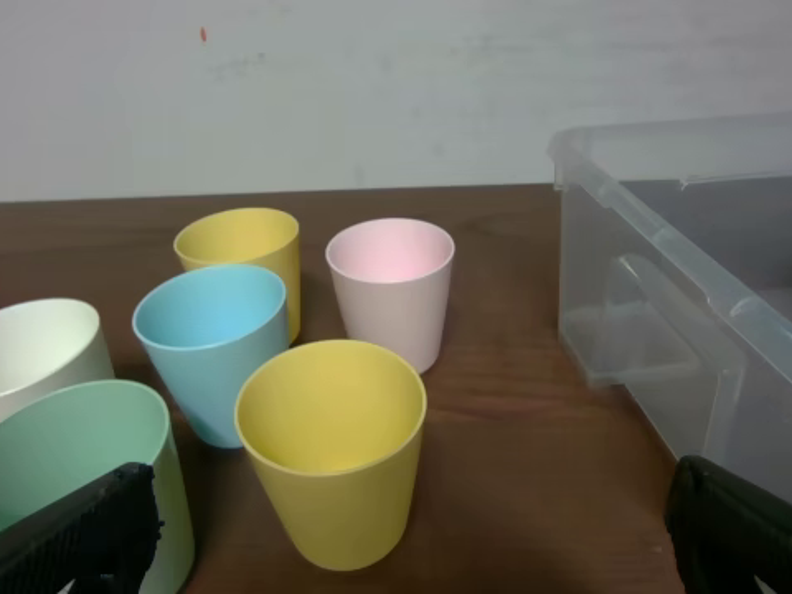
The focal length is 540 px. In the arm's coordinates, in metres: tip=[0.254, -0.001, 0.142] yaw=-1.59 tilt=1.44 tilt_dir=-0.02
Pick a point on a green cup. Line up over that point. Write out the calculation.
Green cup: at (94, 428)
Where the gripper would land: below the image
Error right in the image ≈ -0.135 m
Error up in the image ≈ 0.101 m
Image right, in the arm's axes = (cos(yaw), sin(yaw)) = (cos(-1.59), sin(-1.59)) = (-0.019, -1.000)
Image up, in the arm's axes = (-sin(yaw), cos(yaw)) = (1.000, -0.019)
Move = error right * image right + error up * image up = -0.135 * (-0.019, -1.000) + 0.101 * (1.000, -0.019) = (0.104, 0.133) m
Goal = tip + move = (0.254, -0.001) + (0.104, 0.133) = (0.358, 0.132) m
Length of the move = sqrt(0.104^2 + 0.133^2) = 0.169 m
Lined up before moving (within 0.02 m)? 0.169 >= 0.02, so no
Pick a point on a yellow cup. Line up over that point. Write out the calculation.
Yellow cup: at (334, 398)
Where the gripper would land: below the image
Error right in the image ≈ -0.032 m
Error up in the image ≈ 0.123 m
Image right, in the arm's axes = (cos(yaw), sin(yaw)) = (cos(-1.59), sin(-1.59)) = (-0.019, -1.000)
Image up, in the arm's axes = (-sin(yaw), cos(yaw)) = (1.000, -0.019)
Move = error right * image right + error up * image up = -0.032 * (-0.019, -1.000) + 0.123 * (1.000, -0.019) = (0.124, 0.030) m
Goal = tip + move = (0.254, -0.001) + (0.124, 0.030) = (0.378, 0.029) m
Length of the move = sqrt(0.124^2 + 0.030^2) = 0.128 m
Lined up before moving (within 0.02 m)? 0.128 >= 0.02, so no
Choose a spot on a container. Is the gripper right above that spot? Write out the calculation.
Container: at (766, 207)
Where the gripper would land: below the image
Error right in the image ≈ 0.244 m
Error up in the image ≈ 0.270 m
Image right, in the arm's axes = (cos(yaw), sin(yaw)) = (cos(-1.59), sin(-1.59)) = (-0.019, -1.000)
Image up, in the arm's axes = (-sin(yaw), cos(yaw)) = (1.000, -0.019)
Move = error right * image right + error up * image up = 0.244 * (-0.019, -1.000) + 0.270 * (1.000, -0.019) = (0.265, -0.249) m
Goal = tip + move = (0.254, -0.001) + (0.265, -0.249) = (0.519, -0.250) m
Length of the move = sqrt(0.265^2 + (-0.249)^2) = 0.364 m
Lined up (within 0.02 m)? 0.364 >= 0.02, so no
